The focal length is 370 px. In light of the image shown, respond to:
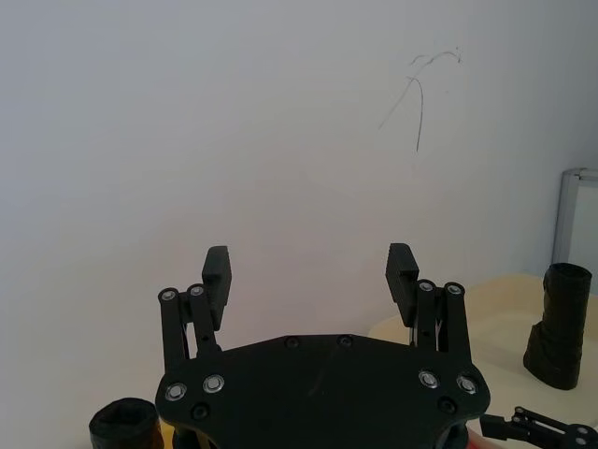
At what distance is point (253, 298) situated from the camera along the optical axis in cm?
49.9

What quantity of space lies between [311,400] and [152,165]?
0.360m

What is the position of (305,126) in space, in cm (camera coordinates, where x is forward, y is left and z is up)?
(48.2, -0.9, 13.0)

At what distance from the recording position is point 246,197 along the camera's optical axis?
469 mm

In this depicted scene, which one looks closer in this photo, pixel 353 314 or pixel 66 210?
pixel 66 210

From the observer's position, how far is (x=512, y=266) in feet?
2.641

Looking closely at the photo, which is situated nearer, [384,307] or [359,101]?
[359,101]

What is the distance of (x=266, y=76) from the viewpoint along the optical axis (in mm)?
439

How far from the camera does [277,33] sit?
16.97 inches

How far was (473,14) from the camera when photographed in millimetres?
568

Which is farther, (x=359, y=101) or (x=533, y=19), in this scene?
(x=533, y=19)

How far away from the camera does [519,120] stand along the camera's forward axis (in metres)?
0.698

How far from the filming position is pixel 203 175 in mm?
433

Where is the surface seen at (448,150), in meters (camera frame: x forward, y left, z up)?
(0.627, -0.257, 0.130)

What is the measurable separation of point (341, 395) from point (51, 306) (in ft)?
1.262

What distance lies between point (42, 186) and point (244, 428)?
1.196 feet

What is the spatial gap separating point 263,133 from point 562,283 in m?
0.413

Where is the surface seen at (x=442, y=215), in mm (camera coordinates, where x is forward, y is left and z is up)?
(658, -259, 19)

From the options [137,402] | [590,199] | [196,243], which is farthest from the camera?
[590,199]

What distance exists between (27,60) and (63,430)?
1.250ft

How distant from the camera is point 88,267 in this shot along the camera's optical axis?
391mm

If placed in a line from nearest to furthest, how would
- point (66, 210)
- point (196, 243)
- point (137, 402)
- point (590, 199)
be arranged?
point (137, 402) < point (66, 210) < point (196, 243) < point (590, 199)

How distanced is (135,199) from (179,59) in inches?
6.23
